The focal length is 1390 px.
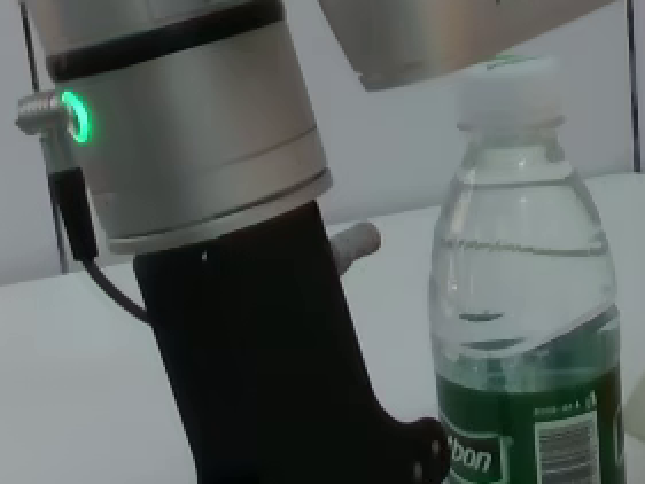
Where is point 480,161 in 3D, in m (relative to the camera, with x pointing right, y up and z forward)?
(0.048, 0.024, 0.417)

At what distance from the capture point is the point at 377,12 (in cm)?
29.2

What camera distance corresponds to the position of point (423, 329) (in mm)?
709

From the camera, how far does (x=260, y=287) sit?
29.8cm

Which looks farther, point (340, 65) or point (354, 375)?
point (340, 65)

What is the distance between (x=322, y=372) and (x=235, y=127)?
0.189ft

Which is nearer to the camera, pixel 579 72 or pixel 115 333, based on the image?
pixel 115 333

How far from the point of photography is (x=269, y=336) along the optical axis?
0.300 meters

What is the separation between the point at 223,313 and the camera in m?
0.299

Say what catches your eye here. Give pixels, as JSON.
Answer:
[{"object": "water bottle", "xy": [524, 397]}]

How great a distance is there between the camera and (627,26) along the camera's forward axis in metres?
0.930

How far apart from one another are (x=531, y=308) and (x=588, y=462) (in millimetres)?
52

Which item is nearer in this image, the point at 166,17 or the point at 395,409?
the point at 166,17

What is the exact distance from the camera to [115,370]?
0.698 metres

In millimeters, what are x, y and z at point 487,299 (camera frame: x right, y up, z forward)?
(50, -17, 416)

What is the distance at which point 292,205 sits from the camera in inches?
11.83

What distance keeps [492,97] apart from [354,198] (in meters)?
0.510

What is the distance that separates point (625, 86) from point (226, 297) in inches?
27.45
